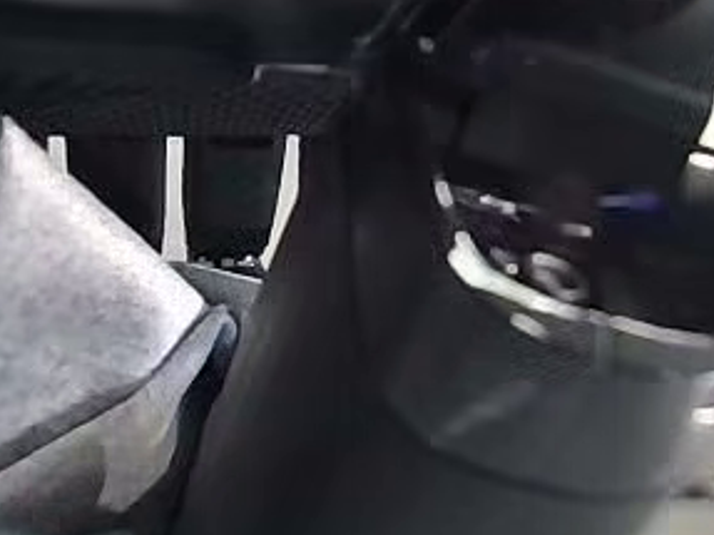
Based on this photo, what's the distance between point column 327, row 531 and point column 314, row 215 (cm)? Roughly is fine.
Just about 3cm.

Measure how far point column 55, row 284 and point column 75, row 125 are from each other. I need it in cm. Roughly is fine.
That's roughly 3cm.

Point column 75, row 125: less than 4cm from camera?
No.

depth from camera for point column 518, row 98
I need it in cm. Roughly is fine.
7cm from the camera.

